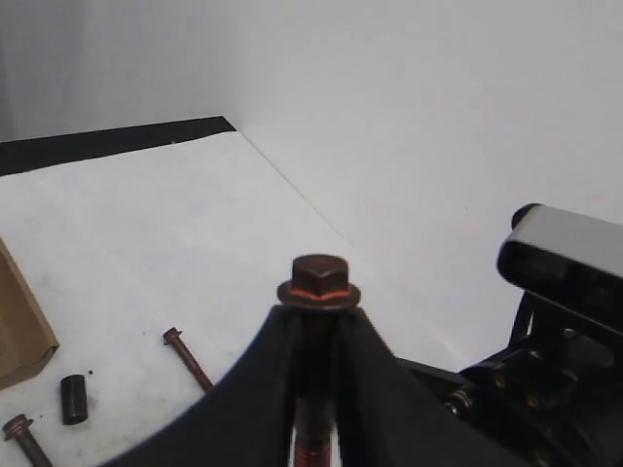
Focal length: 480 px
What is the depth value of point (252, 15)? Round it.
Point (252, 15) lies at roughly 30 in from the camera.
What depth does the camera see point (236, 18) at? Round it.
The range from the camera to point (236, 18) is 30 in.
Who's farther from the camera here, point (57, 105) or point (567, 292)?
Comparing point (567, 292) and point (57, 105), the more distant object is point (57, 105).
